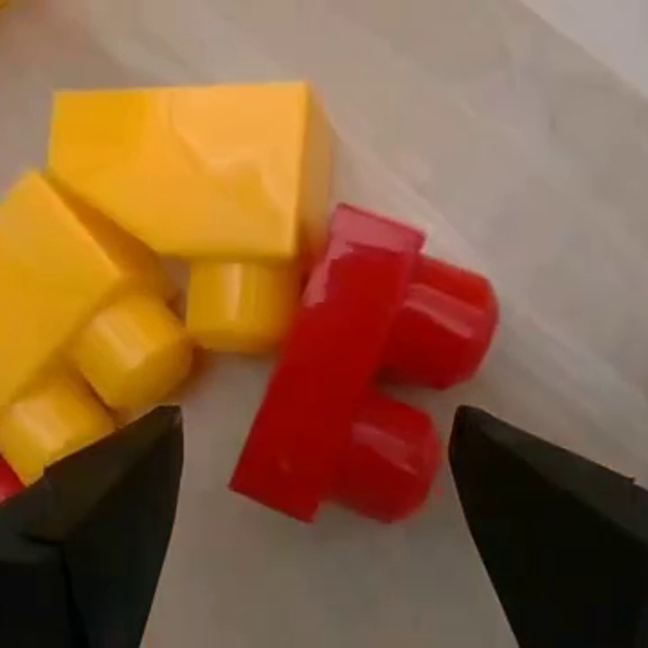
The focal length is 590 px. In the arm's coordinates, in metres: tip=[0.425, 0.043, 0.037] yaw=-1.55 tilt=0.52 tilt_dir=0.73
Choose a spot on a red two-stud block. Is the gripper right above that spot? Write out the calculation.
Red two-stud block: at (366, 386)
Spot straight below the gripper: (341, 419)
Offset right in the picture ≈ 0.005 m
Offset up in the picture ≈ 0.007 m
Picture right, in the arm's axes = (cos(yaw), sin(yaw)) = (cos(-1.55), sin(-1.55)) = (0.021, -1.000)
Picture up, in the arm's axes = (-sin(yaw), cos(yaw)) = (1.000, 0.021)
Move = offset right × picture right + offset up × picture up = 0.005 × (0.021, -1.000) + 0.007 × (1.000, 0.021) = (0.007, -0.005) m
Target = tip + move = (0.425, 0.043) + (0.007, -0.005) = (0.432, 0.038) m
Length of the move = √(0.007² + (-0.005)²) = 0.009 m
Lined up (within 0.02 m)? 0.009 < 0.02, so yes
